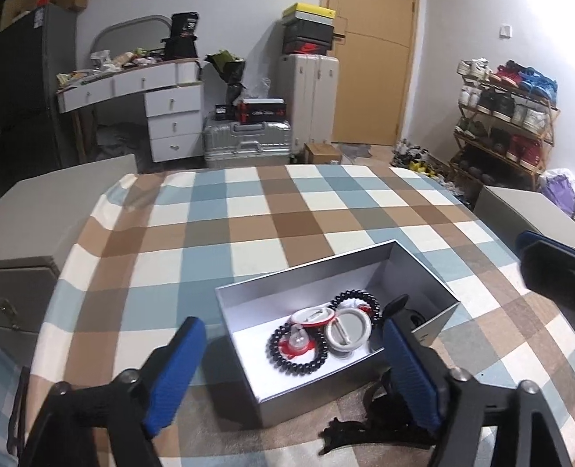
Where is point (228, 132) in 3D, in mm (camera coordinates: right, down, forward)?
(-310, -535, 1337)

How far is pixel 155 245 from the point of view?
0.34 meters

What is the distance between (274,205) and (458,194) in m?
1.49

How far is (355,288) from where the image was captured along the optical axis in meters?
0.28

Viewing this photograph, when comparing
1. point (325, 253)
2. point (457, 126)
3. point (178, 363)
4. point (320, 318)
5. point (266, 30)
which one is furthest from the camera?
point (266, 30)

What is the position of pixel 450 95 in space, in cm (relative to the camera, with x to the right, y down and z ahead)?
(128.0, -112.8, 166.6)

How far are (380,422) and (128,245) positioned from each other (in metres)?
0.36

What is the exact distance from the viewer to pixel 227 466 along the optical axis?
0.440 ft

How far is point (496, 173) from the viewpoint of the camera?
4.049 ft

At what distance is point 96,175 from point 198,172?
8.73 inches

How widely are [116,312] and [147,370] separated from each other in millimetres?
227

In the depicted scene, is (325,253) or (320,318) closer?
(320,318)

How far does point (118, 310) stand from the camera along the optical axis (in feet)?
0.80

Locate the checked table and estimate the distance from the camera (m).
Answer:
(293, 224), 0.390 m

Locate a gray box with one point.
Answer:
[433,284]

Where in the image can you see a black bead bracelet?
(298,354)

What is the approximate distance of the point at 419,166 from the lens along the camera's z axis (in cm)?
164.6

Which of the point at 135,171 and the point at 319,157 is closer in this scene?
the point at 135,171

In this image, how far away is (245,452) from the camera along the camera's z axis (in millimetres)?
145

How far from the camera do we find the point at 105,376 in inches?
7.02
